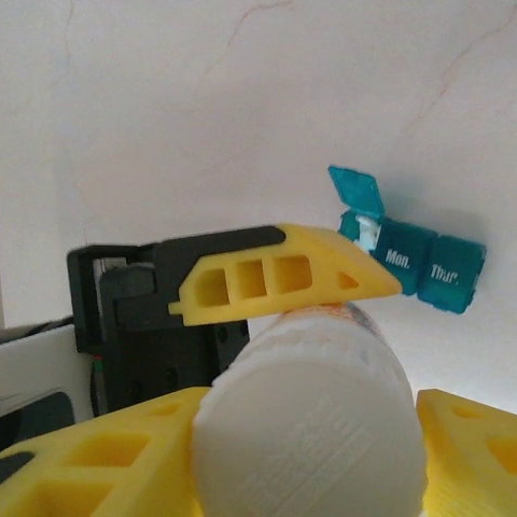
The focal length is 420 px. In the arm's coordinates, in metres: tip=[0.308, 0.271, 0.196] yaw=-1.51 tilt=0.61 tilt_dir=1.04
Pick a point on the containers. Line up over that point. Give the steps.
Containers: pixel (425, 264)
Spot straight below the gripper: (316, 409)
Gap right in the image ~ -0.019 m, after correcting for the viewing angle (in raw pixels, the point is right of the landing spot)
Gap up in the image ~ 0.010 m
Image right, in the arm's axes = (cos(yaw), sin(yaw)) = (cos(-1.51), sin(-1.51)) = (0.061, -0.998)
Image up, in the arm's axes = (-sin(yaw), cos(yaw)) = (0.998, 0.061)
Move = gap right * image right + gap up * image up = -0.019 * (0.061, -0.998) + 0.010 * (0.998, 0.061) = (0.009, 0.020) m
Goal = tip + move = (0.308, 0.271) + (0.009, 0.020) = (0.317, 0.291) m
Length of the move = sqrt(0.009**2 + 0.020**2) = 0.022 m
Already lined up (within 0.02 m)? 0.022 >= 0.02, so no
